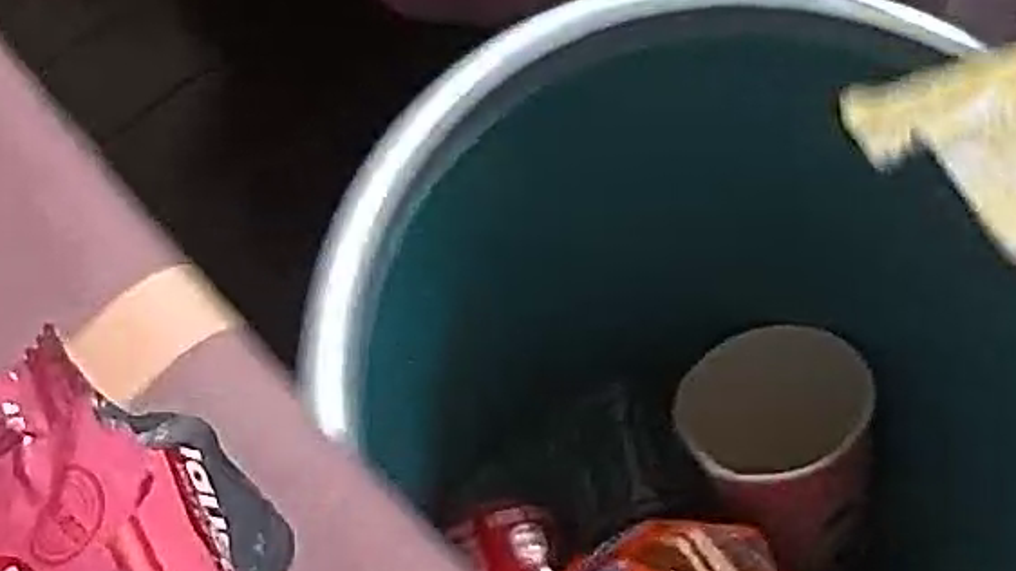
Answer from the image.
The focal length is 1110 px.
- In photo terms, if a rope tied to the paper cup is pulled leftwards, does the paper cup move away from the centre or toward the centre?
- toward the centre
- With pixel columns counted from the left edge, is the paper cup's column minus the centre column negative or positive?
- positive
